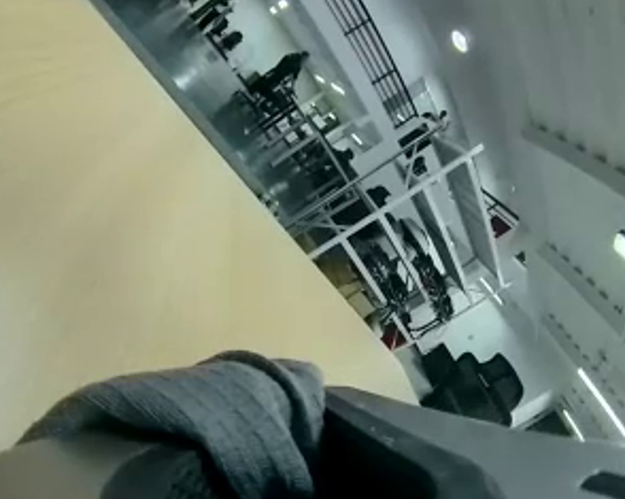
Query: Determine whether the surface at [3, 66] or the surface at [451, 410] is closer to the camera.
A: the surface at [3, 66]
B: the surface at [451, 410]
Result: A
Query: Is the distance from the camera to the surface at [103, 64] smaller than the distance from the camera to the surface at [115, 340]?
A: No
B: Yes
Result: A
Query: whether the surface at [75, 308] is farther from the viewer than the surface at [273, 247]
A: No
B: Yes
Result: A
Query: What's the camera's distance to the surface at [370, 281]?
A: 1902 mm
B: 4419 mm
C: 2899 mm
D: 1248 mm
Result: C
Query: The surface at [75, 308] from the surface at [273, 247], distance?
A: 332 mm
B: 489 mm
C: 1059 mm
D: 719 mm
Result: A
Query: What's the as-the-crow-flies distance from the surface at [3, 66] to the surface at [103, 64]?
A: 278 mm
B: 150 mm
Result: B
